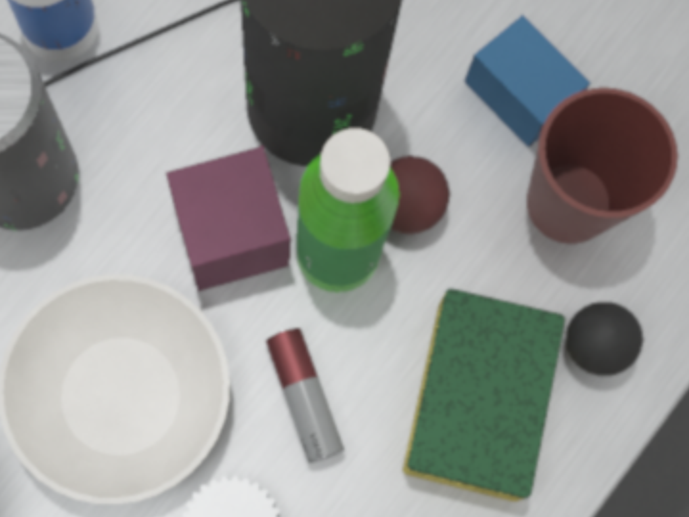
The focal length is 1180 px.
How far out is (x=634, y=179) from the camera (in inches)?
25.40

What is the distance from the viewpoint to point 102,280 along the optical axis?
0.616 m

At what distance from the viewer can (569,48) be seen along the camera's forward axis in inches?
27.78

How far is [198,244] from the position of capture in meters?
0.605

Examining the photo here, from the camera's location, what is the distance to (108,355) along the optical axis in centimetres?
63.6
